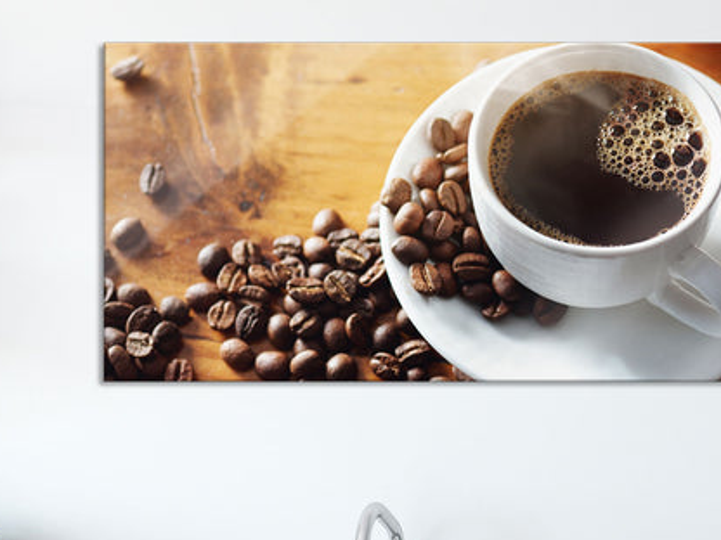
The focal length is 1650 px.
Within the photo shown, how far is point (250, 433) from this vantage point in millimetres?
2853

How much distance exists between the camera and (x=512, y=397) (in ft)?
9.35

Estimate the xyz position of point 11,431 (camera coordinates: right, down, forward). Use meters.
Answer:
(-0.61, 0.28, 2.85)

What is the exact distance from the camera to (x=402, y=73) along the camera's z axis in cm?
285

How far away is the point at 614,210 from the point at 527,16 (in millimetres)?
363

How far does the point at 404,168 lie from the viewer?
2841 millimetres

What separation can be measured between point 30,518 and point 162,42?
0.85 meters

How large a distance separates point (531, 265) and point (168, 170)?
641 mm

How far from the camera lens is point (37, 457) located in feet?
9.34

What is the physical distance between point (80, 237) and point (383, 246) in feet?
1.72

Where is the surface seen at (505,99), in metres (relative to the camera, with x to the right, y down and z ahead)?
(0.25, -0.29, 2.84)

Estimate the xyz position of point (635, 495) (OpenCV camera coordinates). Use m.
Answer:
(0.48, 0.39, 2.86)

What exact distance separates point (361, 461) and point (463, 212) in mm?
466

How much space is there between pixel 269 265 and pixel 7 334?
1.54ft

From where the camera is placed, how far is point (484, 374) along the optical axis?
2.84 meters

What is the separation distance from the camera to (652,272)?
2.83 m

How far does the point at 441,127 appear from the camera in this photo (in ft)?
9.33

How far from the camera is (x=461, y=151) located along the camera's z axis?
2.84 metres
